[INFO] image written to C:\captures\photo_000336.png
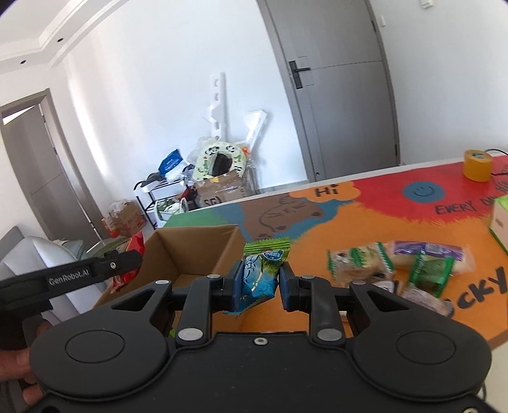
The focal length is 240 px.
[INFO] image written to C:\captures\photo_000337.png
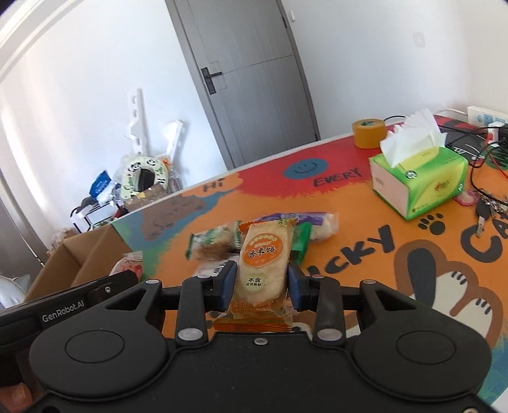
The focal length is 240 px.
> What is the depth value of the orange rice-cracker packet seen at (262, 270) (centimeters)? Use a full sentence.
The picture puts the orange rice-cracker packet seen at (262, 270) at a depth of 13 cm.
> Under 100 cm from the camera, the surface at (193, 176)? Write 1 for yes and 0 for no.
0
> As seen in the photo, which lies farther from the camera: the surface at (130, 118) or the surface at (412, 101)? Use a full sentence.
Between the surface at (130, 118) and the surface at (412, 101), the more distant from the lens is the surface at (130, 118).
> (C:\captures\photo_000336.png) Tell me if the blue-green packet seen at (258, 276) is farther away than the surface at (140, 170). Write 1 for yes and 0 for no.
0
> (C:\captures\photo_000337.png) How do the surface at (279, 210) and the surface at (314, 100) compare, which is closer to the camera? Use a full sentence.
Of the surface at (279, 210) and the surface at (314, 100), the lower depth value goes to the surface at (279, 210).
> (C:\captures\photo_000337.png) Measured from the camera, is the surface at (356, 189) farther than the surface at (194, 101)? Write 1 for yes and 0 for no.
0
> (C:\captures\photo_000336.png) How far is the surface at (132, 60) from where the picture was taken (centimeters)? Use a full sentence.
Judging by eye, the surface at (132, 60) is 163 cm from the camera.
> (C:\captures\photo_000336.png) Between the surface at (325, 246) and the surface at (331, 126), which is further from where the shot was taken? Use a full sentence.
Between the surface at (331, 126) and the surface at (325, 246), the greater distance from the camera belongs to the surface at (331, 126).
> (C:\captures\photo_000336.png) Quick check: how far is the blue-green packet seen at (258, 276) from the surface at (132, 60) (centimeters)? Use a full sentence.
The actual distance between the blue-green packet seen at (258, 276) and the surface at (132, 60) is close to 237 cm.
